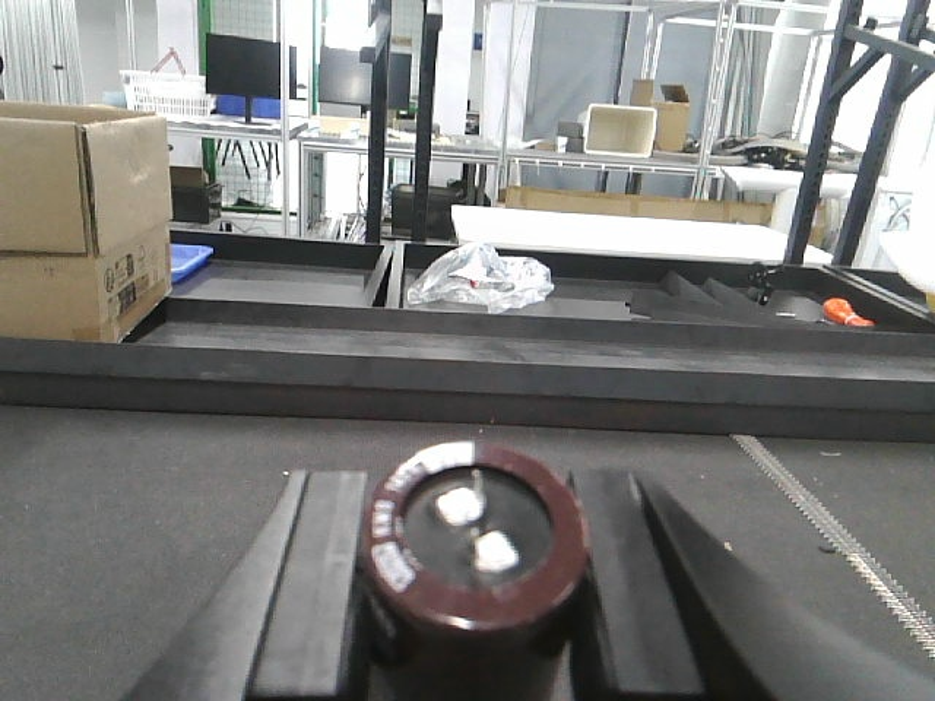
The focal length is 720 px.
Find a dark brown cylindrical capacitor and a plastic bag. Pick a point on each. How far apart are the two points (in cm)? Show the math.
Dark brown cylindrical capacitor: at (475, 533), depth ~ 8.8 cm
Plastic bag: at (481, 279), depth ~ 149.8 cm
Difference in the image plane ~ 12.5 cm
Depth difference = 149.8 - 8.8 = 141.0 cm
Distance = sqrt(difference in the image plane**2 + depth difference**2) = sqrt(12.5**2 + 141.0**2) = 141.6 cm
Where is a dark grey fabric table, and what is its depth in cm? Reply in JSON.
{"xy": [133, 498], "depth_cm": 62.7}
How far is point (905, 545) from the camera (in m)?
0.643
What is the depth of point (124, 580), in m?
0.532
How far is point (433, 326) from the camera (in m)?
1.085
